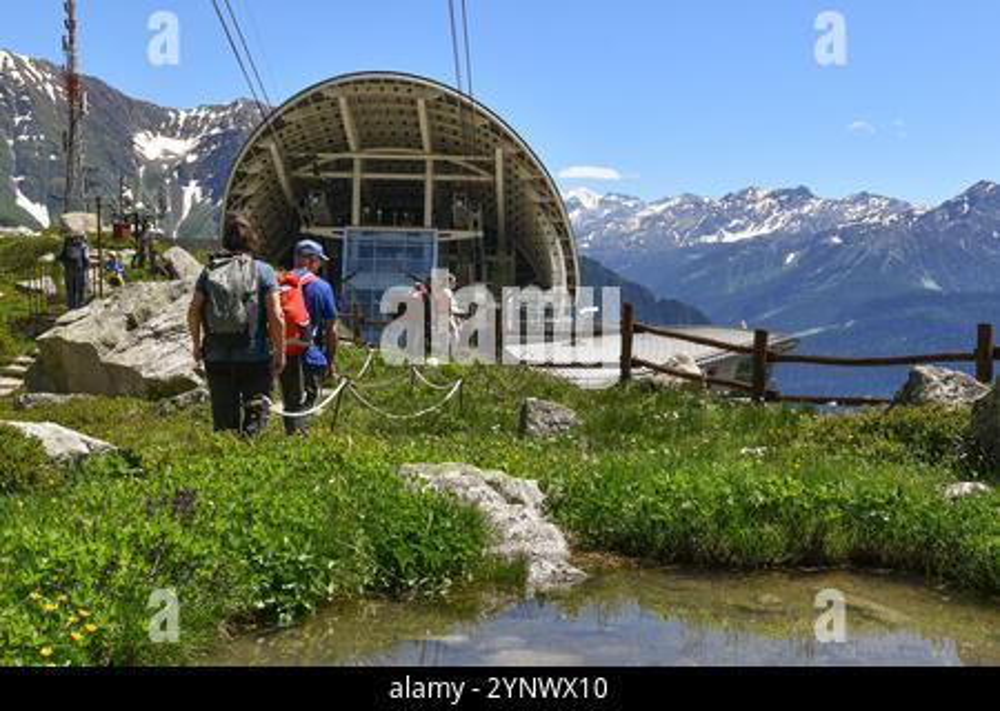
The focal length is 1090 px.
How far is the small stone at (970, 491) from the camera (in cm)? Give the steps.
Opposite edges: (943, 495), (989, 486)
Real span ≈ 40.1 cm
Apparent span = sqrt((989 - 943)^2 + (495 - 486)^2) = 47 px
Distance = focal length * real span / apparent span = 1090 * 40.1 / 47 = 930.0 cm
